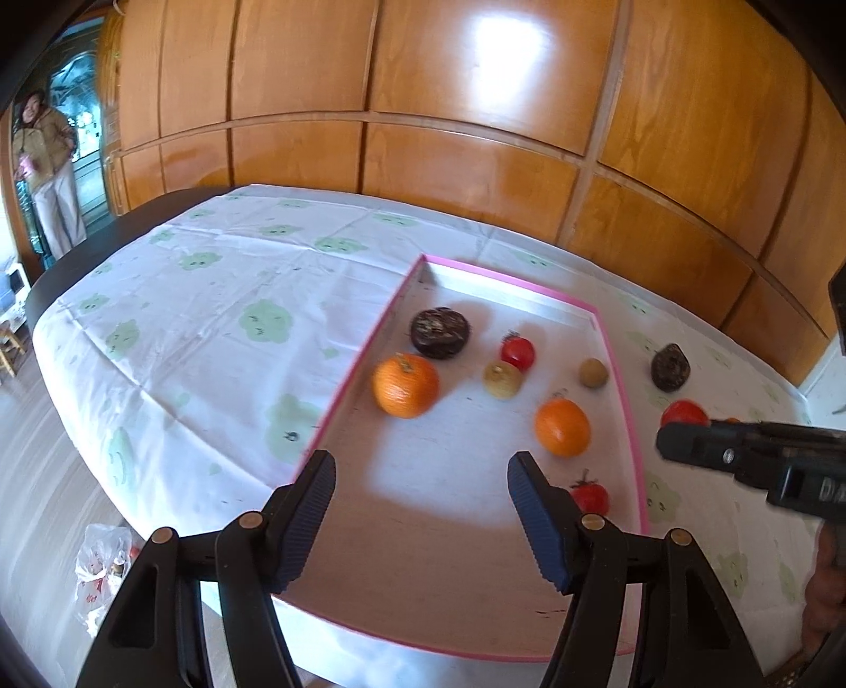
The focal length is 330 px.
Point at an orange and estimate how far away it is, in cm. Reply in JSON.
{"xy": [406, 383], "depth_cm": 18.2}
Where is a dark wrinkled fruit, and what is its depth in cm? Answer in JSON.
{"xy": [671, 369], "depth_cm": 26.9}
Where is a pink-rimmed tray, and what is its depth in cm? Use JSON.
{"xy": [421, 557], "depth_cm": 14.5}
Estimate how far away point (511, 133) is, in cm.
40.2
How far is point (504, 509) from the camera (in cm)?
16.9
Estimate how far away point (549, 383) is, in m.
0.247
